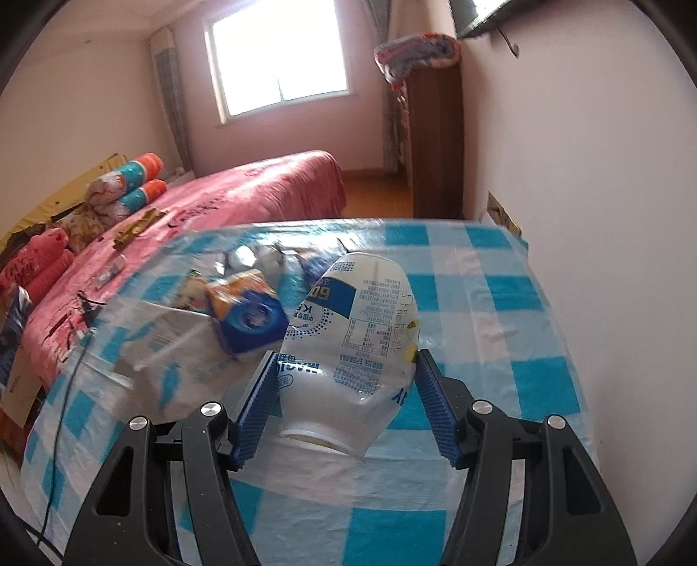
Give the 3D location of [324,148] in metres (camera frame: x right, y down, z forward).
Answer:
(-0.262, -1.365, 2.359)

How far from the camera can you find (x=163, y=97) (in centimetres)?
185.4

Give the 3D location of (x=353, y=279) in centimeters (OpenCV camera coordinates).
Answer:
(0.1, -0.4, 12.4)

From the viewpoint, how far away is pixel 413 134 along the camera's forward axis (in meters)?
1.252

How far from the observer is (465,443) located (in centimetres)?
6.2

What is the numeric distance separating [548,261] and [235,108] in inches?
120.19

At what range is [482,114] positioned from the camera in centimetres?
86.0

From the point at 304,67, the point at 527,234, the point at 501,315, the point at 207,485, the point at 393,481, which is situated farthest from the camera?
the point at 304,67

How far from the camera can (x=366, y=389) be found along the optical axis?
3.93 inches

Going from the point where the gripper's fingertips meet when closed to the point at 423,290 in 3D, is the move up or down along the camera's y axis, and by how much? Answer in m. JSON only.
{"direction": "up", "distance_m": 0.035}

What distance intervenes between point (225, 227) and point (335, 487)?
1.438 ft

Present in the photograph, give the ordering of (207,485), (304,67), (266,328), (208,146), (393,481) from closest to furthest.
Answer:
(207,485), (393,481), (266,328), (304,67), (208,146)

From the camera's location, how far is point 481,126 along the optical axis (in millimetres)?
912

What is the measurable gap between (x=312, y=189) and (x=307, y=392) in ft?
4.135

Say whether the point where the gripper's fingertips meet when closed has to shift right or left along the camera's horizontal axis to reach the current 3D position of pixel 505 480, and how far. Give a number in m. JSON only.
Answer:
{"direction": "right", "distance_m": 0.035}

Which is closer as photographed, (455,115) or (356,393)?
(356,393)

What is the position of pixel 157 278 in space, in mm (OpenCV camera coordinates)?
(-300, -16, 338)

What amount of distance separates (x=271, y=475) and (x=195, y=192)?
1613 millimetres

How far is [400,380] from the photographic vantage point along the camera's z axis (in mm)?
104

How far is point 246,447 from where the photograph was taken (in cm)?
6.8

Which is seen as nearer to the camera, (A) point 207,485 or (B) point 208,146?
(A) point 207,485

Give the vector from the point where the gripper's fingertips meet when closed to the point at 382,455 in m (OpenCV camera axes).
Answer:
(0.019, 0.068, 0.016)

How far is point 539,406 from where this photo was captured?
147 millimetres

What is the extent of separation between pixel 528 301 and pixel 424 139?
4.396 ft

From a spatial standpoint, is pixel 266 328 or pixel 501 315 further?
pixel 501 315

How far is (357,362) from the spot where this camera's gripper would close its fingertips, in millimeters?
24

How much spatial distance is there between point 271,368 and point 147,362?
0.146 m
